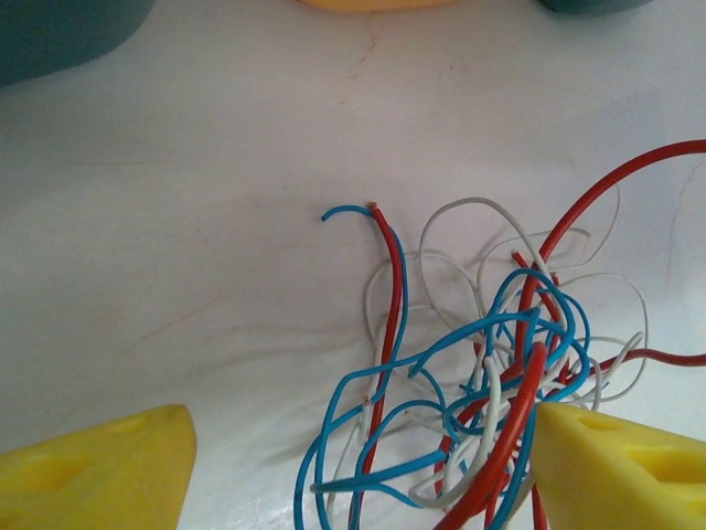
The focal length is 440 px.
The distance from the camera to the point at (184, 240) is 124 millimetres.
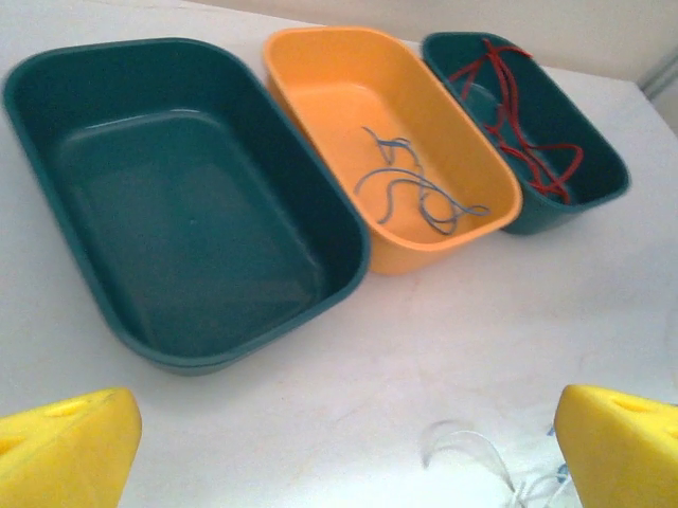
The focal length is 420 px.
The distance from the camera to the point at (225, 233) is 316 millimetres.
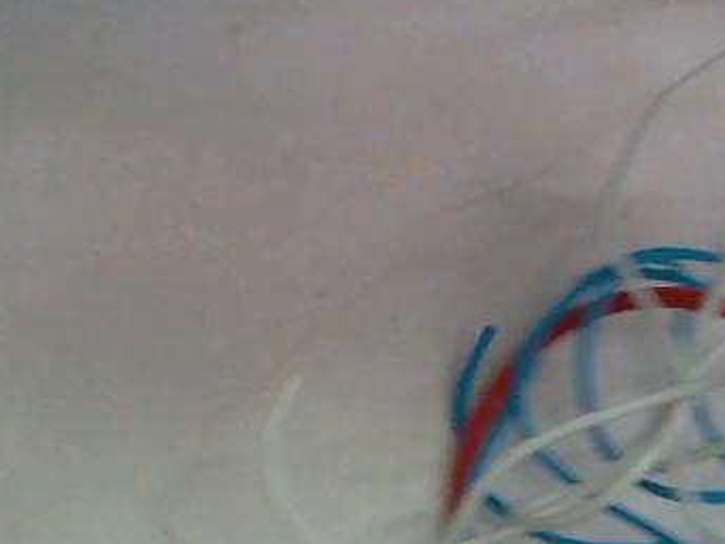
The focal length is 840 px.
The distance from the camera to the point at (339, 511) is 131 millimetres.
